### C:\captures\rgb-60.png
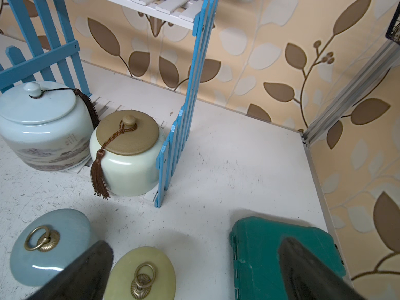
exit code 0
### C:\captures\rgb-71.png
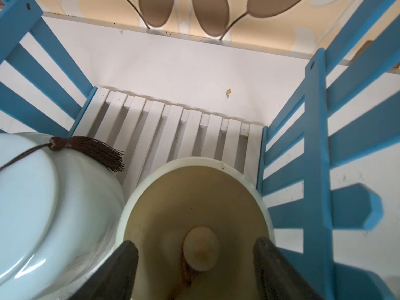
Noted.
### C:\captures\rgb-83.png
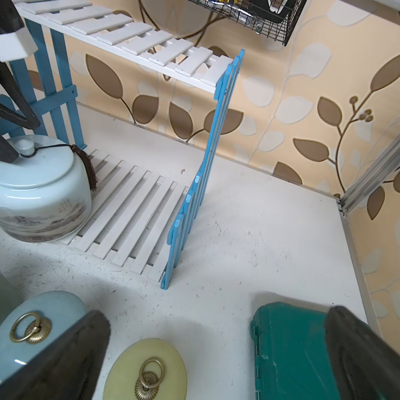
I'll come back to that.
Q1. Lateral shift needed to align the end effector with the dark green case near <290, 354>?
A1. 10.2 cm right

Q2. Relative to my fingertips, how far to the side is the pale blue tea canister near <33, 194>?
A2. 22.8 cm left

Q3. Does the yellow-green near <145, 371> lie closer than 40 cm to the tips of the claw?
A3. Yes

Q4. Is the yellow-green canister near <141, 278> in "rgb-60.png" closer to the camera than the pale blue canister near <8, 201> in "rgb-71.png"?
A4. No

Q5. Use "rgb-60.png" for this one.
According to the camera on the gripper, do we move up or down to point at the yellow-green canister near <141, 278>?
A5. Down

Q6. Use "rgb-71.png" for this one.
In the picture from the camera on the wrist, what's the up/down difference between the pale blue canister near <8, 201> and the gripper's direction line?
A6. 1.5 cm up

